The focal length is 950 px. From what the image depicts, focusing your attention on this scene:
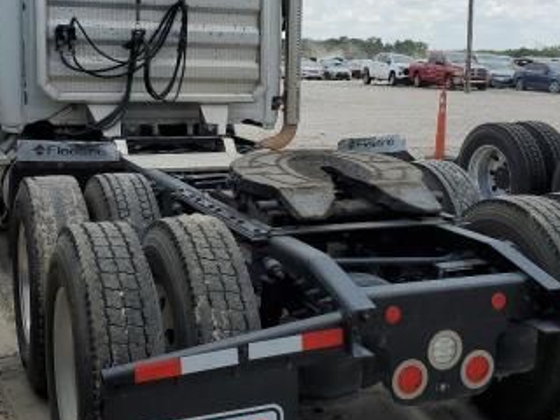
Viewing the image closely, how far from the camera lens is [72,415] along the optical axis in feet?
12.4

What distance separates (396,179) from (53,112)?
3607 mm

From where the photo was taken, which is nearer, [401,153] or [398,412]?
[398,412]

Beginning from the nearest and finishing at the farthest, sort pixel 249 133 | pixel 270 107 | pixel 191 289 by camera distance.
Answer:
pixel 191 289 < pixel 270 107 < pixel 249 133

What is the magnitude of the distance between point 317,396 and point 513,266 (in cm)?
95

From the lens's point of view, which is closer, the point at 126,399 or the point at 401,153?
the point at 126,399

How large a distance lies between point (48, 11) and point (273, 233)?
3587 millimetres

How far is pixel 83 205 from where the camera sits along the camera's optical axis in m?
5.11

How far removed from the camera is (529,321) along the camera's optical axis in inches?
138

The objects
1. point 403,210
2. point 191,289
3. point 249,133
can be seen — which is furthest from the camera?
point 249,133

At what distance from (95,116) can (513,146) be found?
155 inches

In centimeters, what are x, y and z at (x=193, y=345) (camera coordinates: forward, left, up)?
(337, 30, -48)

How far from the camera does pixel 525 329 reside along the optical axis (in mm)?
3501

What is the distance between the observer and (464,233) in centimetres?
405

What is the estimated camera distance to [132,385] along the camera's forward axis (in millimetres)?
2878

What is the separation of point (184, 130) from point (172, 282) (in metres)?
4.24

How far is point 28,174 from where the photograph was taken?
6199 mm

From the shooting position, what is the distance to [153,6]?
7.04 meters

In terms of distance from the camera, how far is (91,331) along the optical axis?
328 cm

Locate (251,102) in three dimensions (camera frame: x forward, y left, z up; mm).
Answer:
(7552, 228, 857)

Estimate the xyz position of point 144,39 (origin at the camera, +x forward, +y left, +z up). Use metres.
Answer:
(7.03, 1.00, 1.26)

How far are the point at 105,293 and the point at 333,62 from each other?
2144 inches

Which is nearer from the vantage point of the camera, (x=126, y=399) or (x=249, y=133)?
(x=126, y=399)
